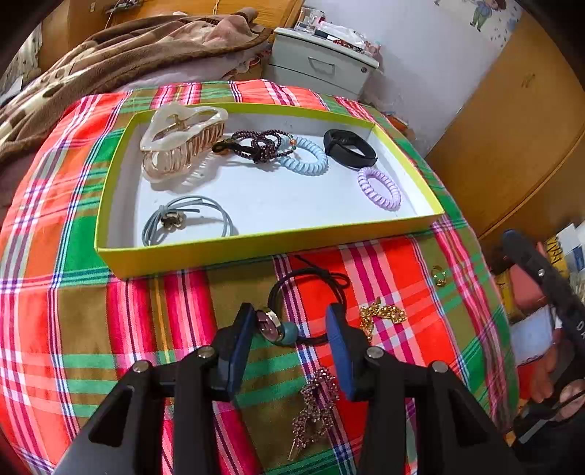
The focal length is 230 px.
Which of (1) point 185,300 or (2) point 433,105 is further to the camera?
(2) point 433,105

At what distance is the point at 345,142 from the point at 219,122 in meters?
0.151

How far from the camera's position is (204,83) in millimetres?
246

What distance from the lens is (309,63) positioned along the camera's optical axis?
62.0cm

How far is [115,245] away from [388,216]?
0.737 feet

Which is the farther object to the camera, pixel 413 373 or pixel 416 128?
pixel 416 128

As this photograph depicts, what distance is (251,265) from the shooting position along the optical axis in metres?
0.138

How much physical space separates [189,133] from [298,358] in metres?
0.164

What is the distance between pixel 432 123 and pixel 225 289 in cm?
149.2

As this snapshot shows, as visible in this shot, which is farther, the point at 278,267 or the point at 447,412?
the point at 278,267

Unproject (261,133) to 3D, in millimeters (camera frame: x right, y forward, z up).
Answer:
(-26, 193, 113)

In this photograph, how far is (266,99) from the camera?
242mm

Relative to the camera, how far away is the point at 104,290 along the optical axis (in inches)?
3.97

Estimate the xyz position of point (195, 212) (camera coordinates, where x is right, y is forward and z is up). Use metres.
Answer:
(-0.065, 0.144, 0.027)

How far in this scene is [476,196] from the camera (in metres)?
0.693

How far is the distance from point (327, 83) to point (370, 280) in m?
0.846

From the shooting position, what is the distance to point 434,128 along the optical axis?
1.015 m

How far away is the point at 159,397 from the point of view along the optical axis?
0.199ft

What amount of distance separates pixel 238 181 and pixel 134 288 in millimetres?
110

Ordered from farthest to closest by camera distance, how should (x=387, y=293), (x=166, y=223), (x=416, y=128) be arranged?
(x=416, y=128) > (x=387, y=293) > (x=166, y=223)

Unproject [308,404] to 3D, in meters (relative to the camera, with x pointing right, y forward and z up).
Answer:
(0.010, 0.103, -0.084)

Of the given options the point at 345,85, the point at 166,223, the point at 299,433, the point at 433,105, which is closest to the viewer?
the point at 299,433

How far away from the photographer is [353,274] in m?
0.159
